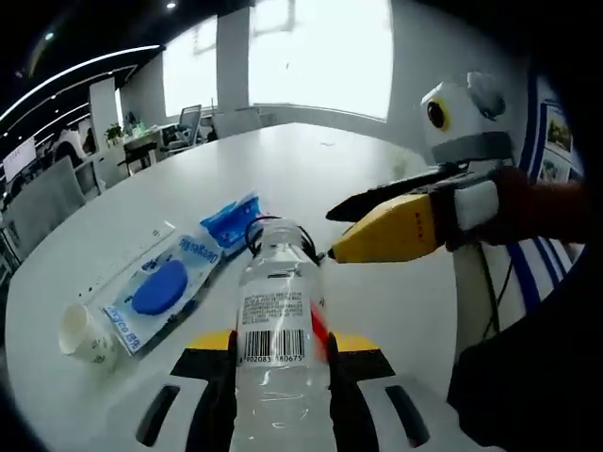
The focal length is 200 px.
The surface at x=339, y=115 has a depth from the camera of 179 centimetres.
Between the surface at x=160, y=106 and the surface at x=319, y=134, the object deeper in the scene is the surface at x=160, y=106.
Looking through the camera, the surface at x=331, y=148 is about 87 centimetres away.
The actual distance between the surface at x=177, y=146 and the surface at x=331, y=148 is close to 228 centimetres.
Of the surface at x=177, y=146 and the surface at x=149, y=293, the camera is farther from the surface at x=177, y=146.
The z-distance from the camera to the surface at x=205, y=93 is 245 centimetres.
